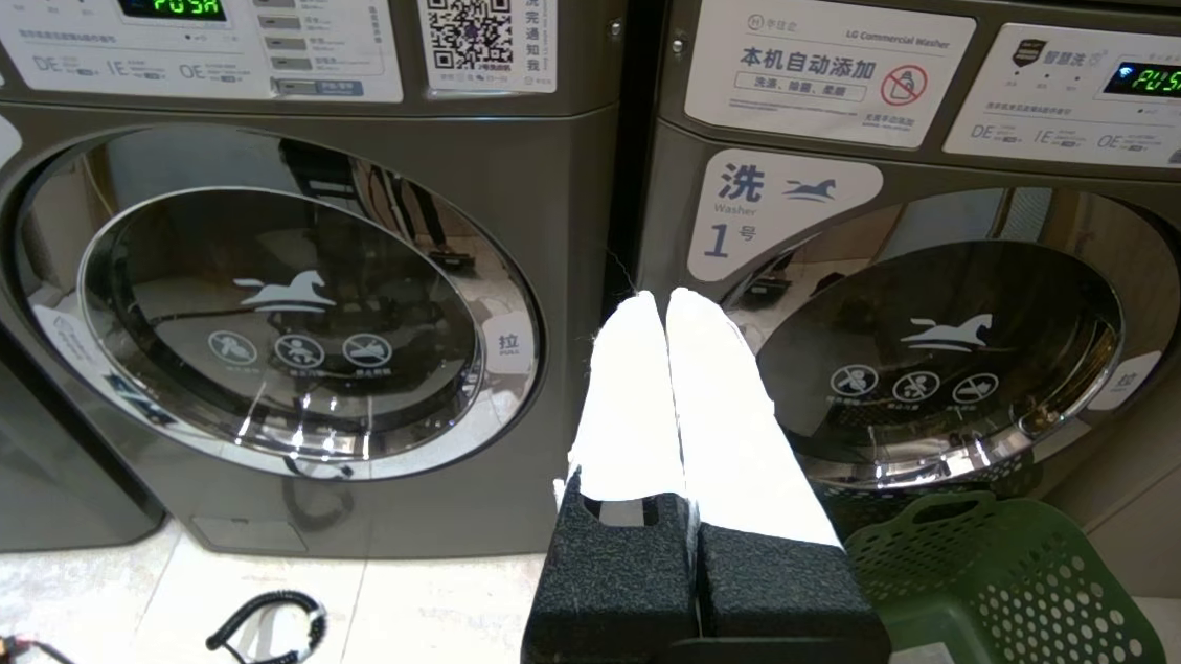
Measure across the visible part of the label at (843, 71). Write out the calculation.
True span ≈ 19.1 cm
Edges: (693, 51), (947, 85)
Apparent span = √((947 − 693)² + (85 − 51)²) = 256 px
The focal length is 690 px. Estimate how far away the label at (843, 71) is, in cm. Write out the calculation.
Depth = focal length × true span ÷ apparent span = 690 × 19.1 ÷ 256 = 51.5 cm
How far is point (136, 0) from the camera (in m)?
0.468
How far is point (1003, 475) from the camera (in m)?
0.915
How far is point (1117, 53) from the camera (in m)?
0.482
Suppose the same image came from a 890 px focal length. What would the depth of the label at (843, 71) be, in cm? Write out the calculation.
Depth = focal length × true span ÷ apparent span = 890 × 19.1 ÷ 256 = 66.4 cm
